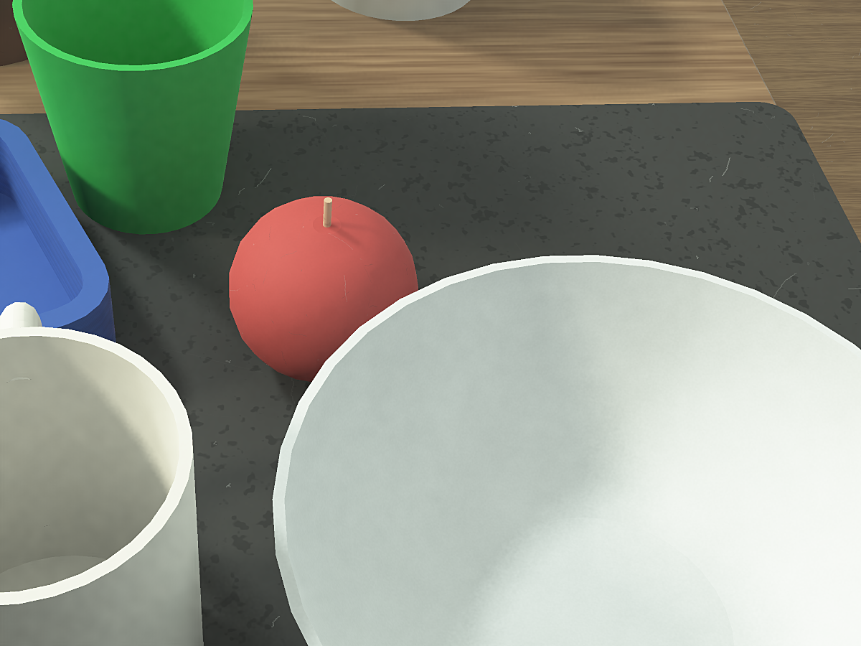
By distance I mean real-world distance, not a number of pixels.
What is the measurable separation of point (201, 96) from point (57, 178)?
0.091m

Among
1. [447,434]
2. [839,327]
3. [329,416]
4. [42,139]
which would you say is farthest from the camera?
[42,139]

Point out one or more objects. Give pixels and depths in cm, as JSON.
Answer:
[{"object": "mug", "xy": [92, 494], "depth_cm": 37.3}]

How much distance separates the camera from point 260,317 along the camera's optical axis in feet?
1.385

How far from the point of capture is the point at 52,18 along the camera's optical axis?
0.477 metres

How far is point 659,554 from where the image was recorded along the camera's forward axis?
0.414m

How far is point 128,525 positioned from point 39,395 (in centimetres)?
5.4

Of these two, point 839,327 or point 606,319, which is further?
point 839,327

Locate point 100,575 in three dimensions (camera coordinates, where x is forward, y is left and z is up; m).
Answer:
(0.284, 0.069, -0.053)

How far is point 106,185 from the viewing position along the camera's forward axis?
47.7cm

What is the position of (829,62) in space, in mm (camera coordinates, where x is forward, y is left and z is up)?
(2184, -641, 419)

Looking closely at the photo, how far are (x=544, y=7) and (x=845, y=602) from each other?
333 mm

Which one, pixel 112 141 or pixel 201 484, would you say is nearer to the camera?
pixel 201 484

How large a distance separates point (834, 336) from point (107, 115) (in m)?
0.241

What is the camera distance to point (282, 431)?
0.439 meters

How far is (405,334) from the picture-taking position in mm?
399

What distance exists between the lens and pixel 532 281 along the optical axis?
1.361 ft

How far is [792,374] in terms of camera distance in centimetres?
41.3
